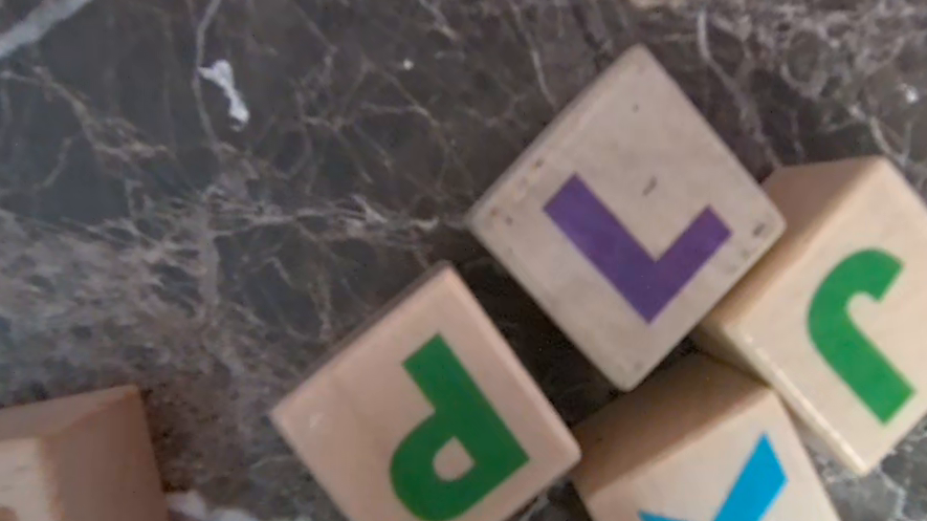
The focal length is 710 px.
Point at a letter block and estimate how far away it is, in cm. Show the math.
Pixel: (625, 219)
Opposite edges: (542, 306), (715, 132)
Span in the image = √((715 − 542)² + (306 − 132)²) = 245 px
Real span ≈ 3.0 cm
Depth = focal length × real span ÷ span in the image = 710 × 3.0 ÷ 245 = 8.7 cm
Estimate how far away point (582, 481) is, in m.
0.100
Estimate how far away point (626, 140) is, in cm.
8.7
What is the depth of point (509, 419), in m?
0.091
